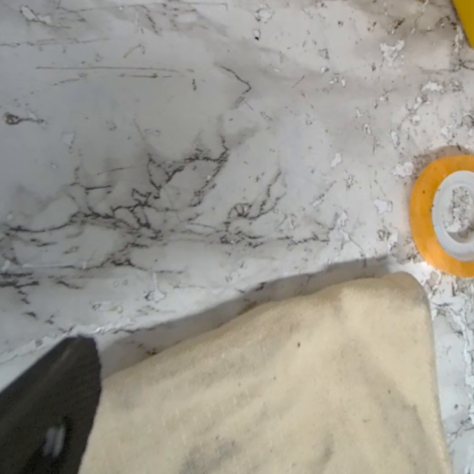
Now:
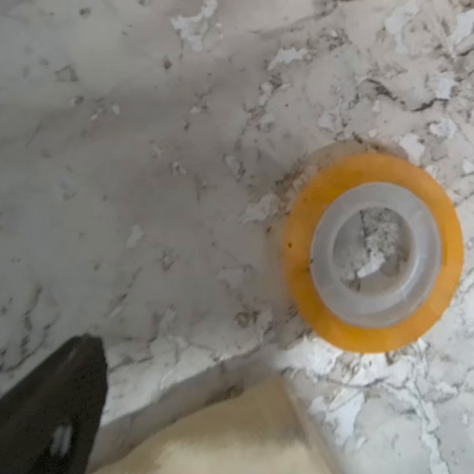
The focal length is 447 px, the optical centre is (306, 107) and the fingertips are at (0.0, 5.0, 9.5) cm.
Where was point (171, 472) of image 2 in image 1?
[346, 305]
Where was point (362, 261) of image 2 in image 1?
[450, 222]
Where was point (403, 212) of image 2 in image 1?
out of view
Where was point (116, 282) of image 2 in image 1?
[320, 185]
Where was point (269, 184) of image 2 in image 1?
[410, 156]
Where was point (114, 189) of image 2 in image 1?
[332, 128]
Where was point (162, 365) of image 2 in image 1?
[333, 248]
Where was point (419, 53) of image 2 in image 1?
out of view
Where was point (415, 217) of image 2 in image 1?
out of view
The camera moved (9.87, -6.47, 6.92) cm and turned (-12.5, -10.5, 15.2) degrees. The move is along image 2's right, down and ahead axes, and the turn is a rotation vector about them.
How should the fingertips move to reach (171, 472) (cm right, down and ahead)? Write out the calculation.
Same point in image 1: (346, 305)
Lens distortion: small
With the camera's turn undone = (346, 305) rotated by (12.5, 10.5, -15.2) degrees = (462, 176)
Disparity in y = 176 - 472 = -296 px
Pixels from centre = 176 - 107 = 69 px
Depth = (focal length * move down - pixels from centre * move ahead) / disparity = (447 * (-6.47) - 69 * 6.92) / (-296) = (-2892.09 - 477.48) / (-296) = -3369.57 / (-296) = 11.4 cm
Right of the camera ≈ -3.5 cm
Down from the camera ≈ 8.7 cm
Offset = (right, down, depth) - fingertips = (-3.5, 8.7, 11.4) - (0.0, 5.0, 9.5) = (-3.5, 3.7, 1.9) cm
Between the fingers? no
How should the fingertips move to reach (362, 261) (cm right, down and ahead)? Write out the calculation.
Same point in image 1: (450, 222)
Lens distortion: small
With the camera's turn undone = (450, 222) rotated by (12.5, 10.5, -15.2) degrees = (556, 73)
Disparity in x = 556 - 362 = 194 px
Pixels from centre = 556 - 306 = 250 px
Depth = (focal length * move right - pixels from centre * move ahead) / disparity = (447 * 9.87 - 250 * 6.92) / 194 = (4411.89 - 1730) / 194 = 2681.89 / 194 = 13.8 cm
Right of the camera ≈ 1.7 cm
Down from the camera ≈ 4.4 cm
Offset = (right, down, depth) - fingertips = (1.7, 4.4, 13.8) - (0.0, 5.0, 9.5) = (1.7, -0.6, 4.3) cm
Between the fingers? no
